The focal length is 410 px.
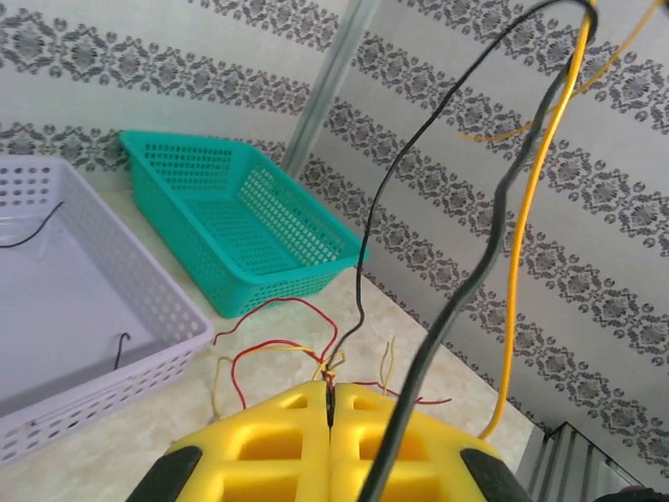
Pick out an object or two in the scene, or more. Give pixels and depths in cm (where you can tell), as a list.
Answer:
- yellow cable (518, 225)
- lilac basket (104, 402)
- thin black cable (375, 199)
- teal basket (273, 278): 47.9 cm

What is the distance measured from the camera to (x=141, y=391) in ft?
1.278

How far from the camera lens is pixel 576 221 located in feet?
2.092

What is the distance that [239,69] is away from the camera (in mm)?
692

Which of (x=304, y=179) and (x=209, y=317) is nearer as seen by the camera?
(x=209, y=317)

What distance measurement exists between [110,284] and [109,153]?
241 mm

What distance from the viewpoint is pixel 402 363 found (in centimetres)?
63.0

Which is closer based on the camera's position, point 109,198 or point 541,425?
point 109,198

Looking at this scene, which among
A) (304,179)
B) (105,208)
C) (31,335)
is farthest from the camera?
(304,179)

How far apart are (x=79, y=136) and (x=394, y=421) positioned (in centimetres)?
64.5

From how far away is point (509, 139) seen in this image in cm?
67.4

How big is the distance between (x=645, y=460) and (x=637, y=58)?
1.969 ft

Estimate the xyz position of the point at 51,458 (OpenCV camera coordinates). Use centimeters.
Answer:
(-22.4, 16.6, 33.0)

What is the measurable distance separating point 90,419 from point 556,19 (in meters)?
0.780

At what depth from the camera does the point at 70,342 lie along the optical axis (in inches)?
16.30

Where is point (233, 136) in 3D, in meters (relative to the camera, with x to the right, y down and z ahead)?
(-0.178, -0.223, 0.778)

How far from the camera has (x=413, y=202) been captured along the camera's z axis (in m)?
0.793

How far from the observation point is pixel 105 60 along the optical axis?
53.2cm
